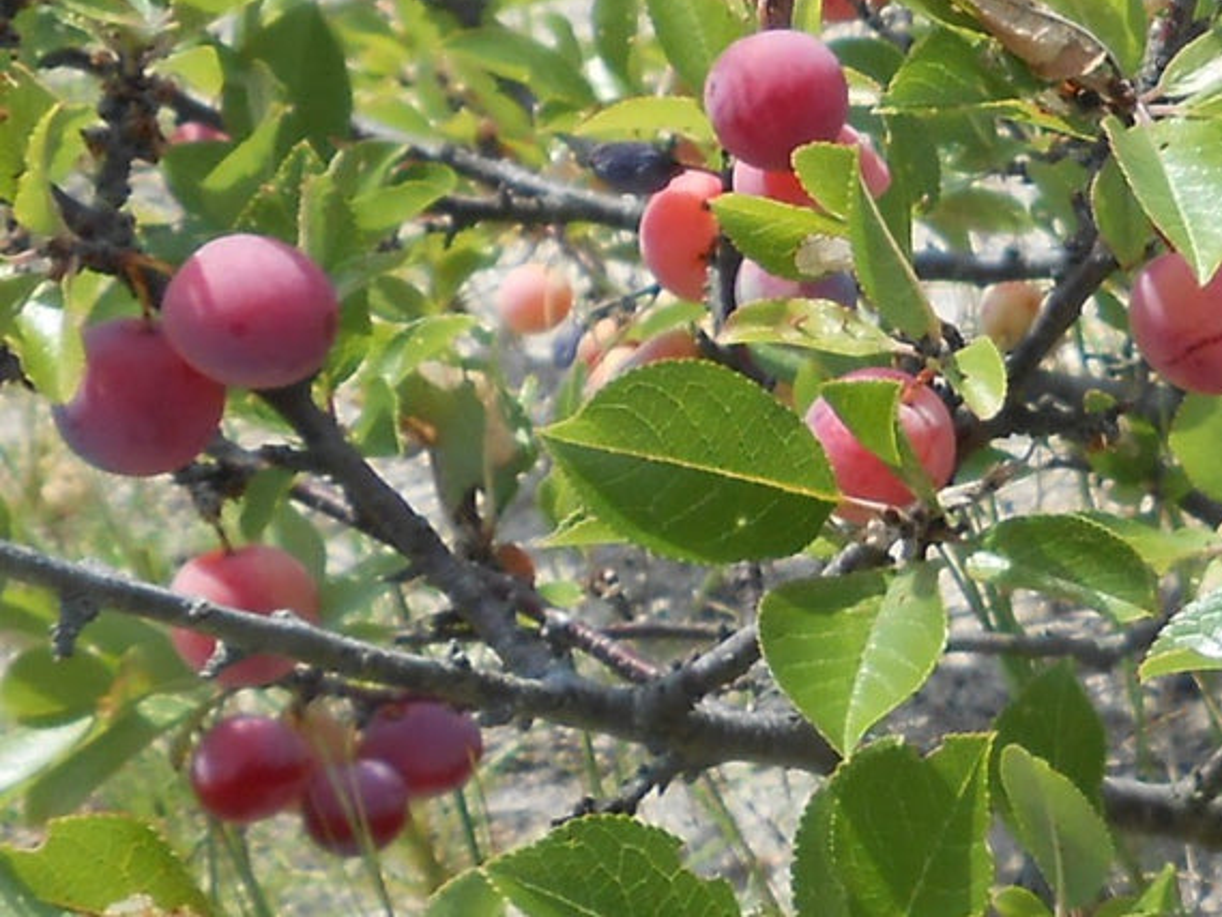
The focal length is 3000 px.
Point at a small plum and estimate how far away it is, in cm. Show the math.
Pixel: (252, 312)
Edge pixels: (166, 293), (336, 329)
Apparent size = √((336 - 166)² + (329 - 293)²) = 174 px
True size ≈ 2.1 cm
Depth = focal length × true size / apparent size = 3000 × 2.1 / 174 = 36.2 cm
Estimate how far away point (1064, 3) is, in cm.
33.1
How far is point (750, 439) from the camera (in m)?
0.322
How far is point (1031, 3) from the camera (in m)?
0.322
